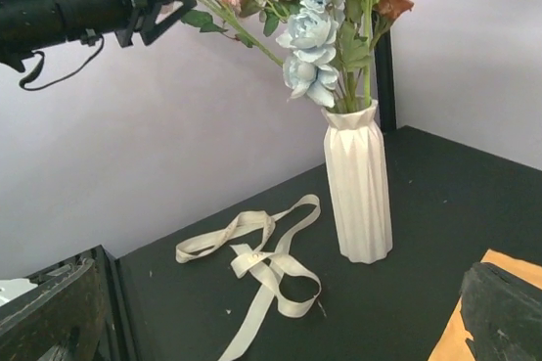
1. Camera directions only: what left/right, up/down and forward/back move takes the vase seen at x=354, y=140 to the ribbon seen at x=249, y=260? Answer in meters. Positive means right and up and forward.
-0.138, -0.184, 0.110
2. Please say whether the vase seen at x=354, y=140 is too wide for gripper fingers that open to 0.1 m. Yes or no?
No.
